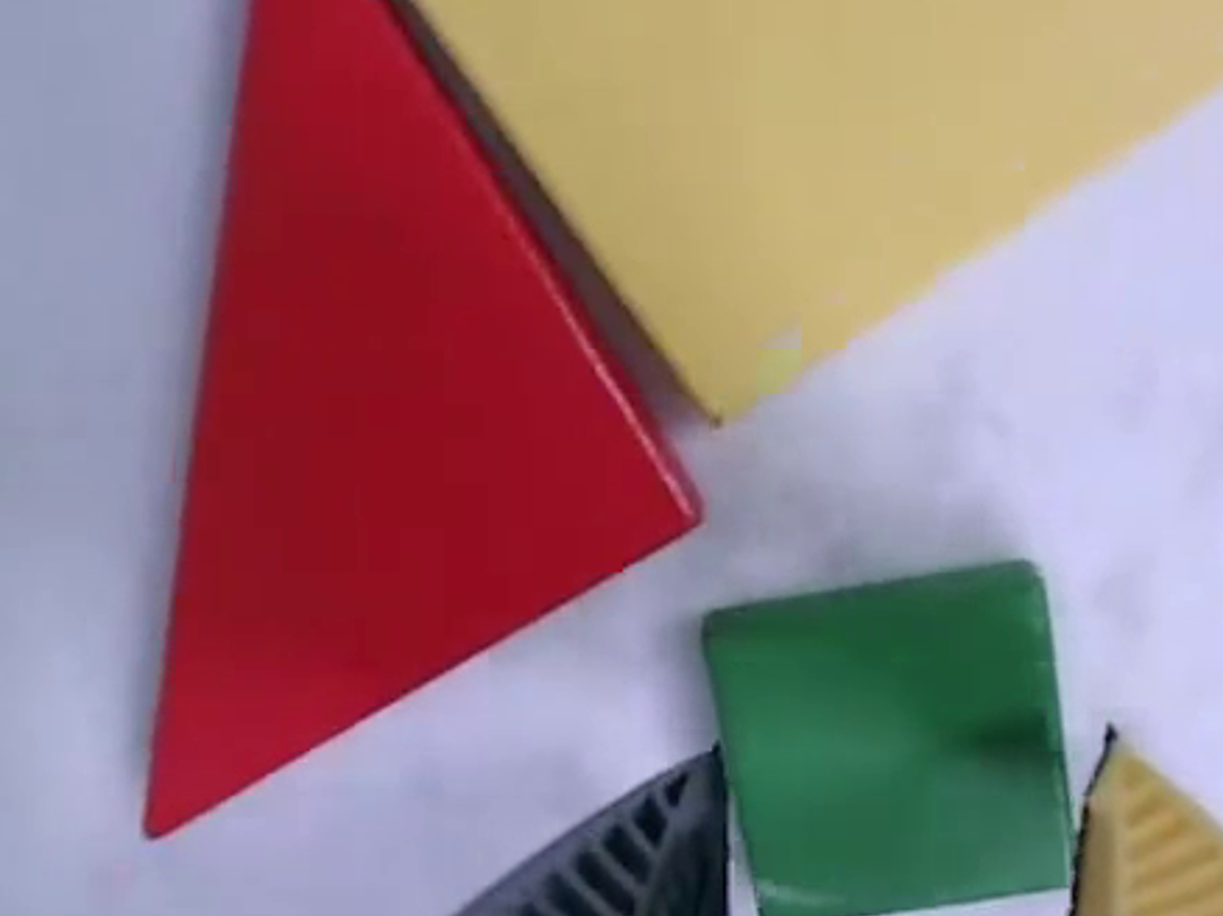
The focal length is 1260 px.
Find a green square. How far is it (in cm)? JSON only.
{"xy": [886, 699], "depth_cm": 12.8}
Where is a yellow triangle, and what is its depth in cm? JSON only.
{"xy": [802, 99], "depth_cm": 11.5}
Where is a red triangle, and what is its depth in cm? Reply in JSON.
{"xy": [386, 437], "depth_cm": 12.2}
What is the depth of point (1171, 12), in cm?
11.4
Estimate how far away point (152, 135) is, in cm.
12.3
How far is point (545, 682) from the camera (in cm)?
13.9
